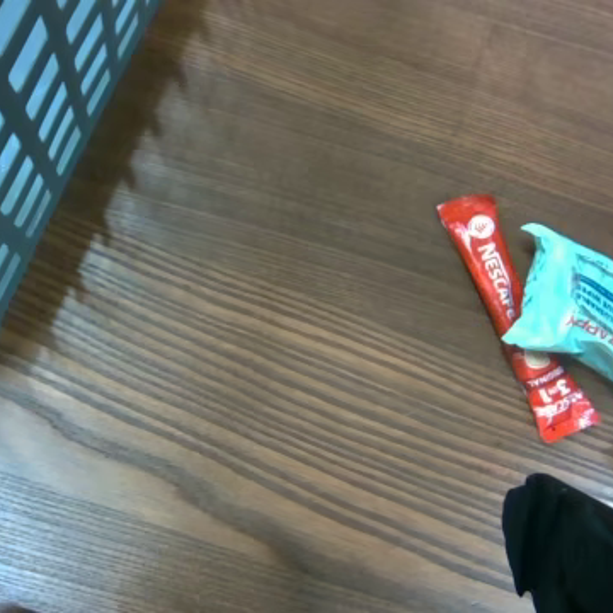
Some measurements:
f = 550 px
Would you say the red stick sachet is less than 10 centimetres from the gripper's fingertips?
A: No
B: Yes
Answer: A
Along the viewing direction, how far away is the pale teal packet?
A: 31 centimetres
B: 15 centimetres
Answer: A
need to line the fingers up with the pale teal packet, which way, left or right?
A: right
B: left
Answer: A
